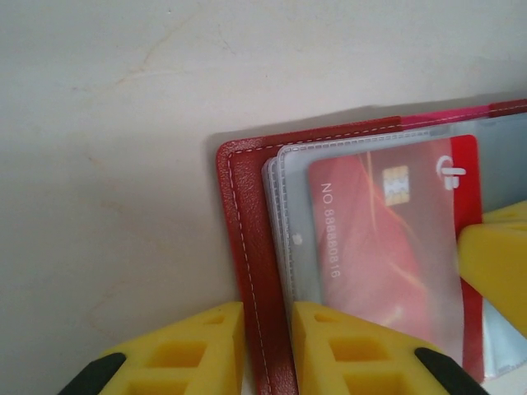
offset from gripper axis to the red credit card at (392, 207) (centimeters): right by 3.4; up by 3.1
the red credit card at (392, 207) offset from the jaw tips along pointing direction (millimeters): 9
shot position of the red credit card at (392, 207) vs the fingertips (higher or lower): higher
